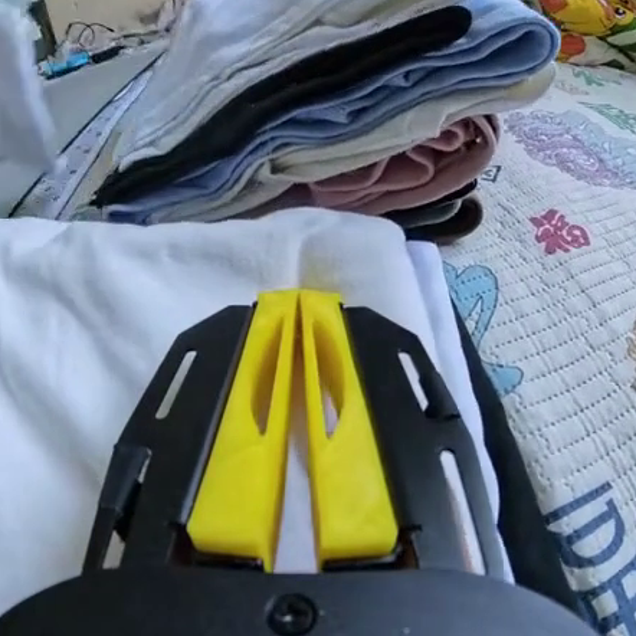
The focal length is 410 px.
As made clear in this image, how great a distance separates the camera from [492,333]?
0.319 m

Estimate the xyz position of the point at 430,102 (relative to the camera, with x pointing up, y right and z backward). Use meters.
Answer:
(0.161, 0.086, -0.277)

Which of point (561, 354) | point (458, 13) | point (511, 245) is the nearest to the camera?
point (458, 13)

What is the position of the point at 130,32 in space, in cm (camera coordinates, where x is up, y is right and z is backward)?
(124.4, -81.0, -141.3)

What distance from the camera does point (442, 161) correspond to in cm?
33.1

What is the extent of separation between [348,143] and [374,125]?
0.025 metres

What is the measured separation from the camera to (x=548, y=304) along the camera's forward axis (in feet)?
1.089

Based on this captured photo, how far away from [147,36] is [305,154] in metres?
1.708

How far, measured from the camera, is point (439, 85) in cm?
26.6

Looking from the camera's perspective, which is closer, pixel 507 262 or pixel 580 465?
pixel 580 465

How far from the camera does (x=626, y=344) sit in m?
0.293

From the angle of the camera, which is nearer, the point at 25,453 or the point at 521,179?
the point at 25,453

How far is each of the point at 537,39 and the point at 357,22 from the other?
136 mm

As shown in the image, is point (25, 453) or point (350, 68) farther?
point (350, 68)

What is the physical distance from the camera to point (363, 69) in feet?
0.875

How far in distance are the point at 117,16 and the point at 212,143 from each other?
2.236 metres

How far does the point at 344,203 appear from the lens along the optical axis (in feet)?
1.156

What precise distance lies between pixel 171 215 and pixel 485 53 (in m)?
0.303

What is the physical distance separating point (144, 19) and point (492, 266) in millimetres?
1988

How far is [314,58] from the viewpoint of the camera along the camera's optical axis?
0.277 metres

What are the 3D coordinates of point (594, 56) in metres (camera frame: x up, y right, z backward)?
(0.723, 0.789, -0.859)

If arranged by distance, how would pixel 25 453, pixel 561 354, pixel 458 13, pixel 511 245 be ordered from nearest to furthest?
pixel 25 453
pixel 458 13
pixel 561 354
pixel 511 245

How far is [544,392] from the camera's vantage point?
0.912ft
